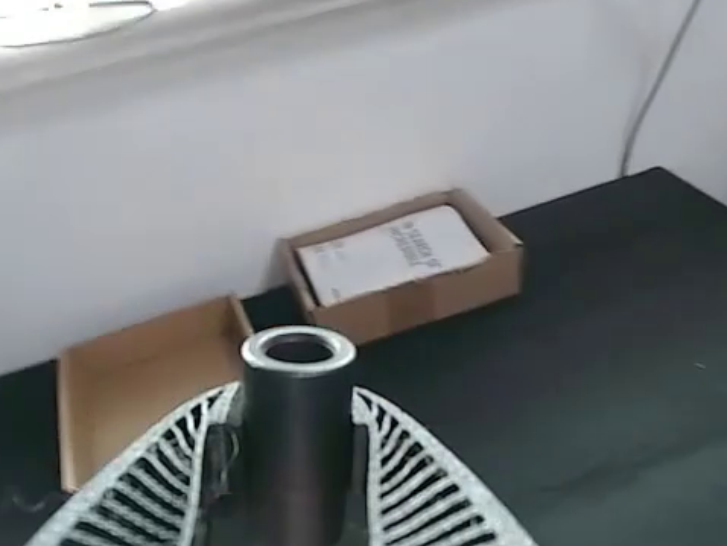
> what depth is the point at <298, 484> at
[a] 11.9 centimeters
[b] 19.6 centimeters
[a] 11.9 centimeters
> Which one is farther, camera-wise: the point at <557, 247> or the point at <43, 28>?
[a] the point at <43, 28>
[b] the point at <557, 247>
[b] the point at <557, 247>
> Identify whichever of the point at <67, 346> and the point at <119, 446> lies farther from the camera.
[a] the point at <67, 346>
[b] the point at <119, 446>
[a] the point at <67, 346>
> Give the depth of the table seen at <682, 330> relative to the camera.
[a] 30.2 centimeters
[b] 51.7 centimeters
[c] 17.7 centimeters
[b] 51.7 centimeters
> I want to know how far the point at <311, 295> is from the camera.
[a] 55.1 centimeters
[b] 84.4 centimeters
[a] 55.1 centimeters
